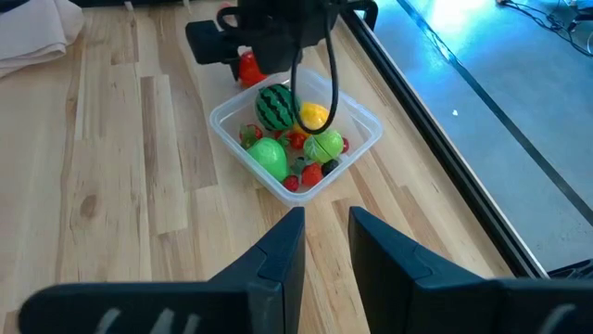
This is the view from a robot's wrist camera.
Is the striped watermelon small enough across to fit a 3 in opening? True or false?
true
The red tomato seen at x=250, y=74 and the produce seen at x=269, y=153: distance?
6.7 in or so.
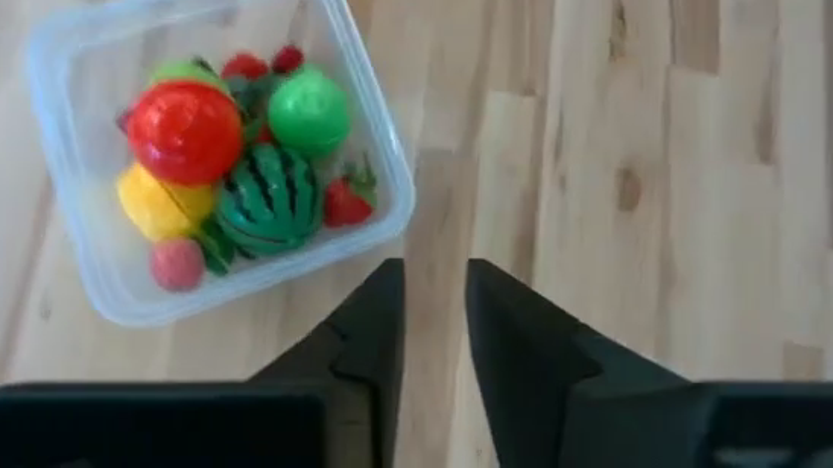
Is the wrinkled pink fruit seen at x=177, y=256 small enough across to fit a 0.6 in opening? True or false?
false
The wrinkled pink fruit seen at x=177, y=256 and the red tomato seen at x=184, y=120: distance?
2.9 in or so.
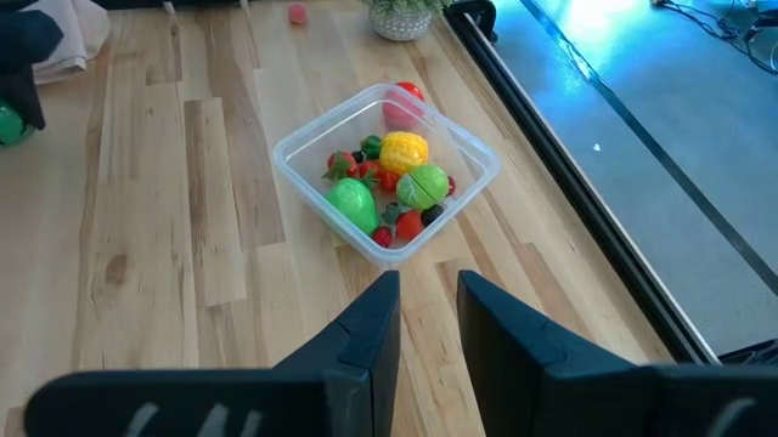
Is the produce seen at x=404, y=146 small enough across to fit a 1 in opening? True or false?
false
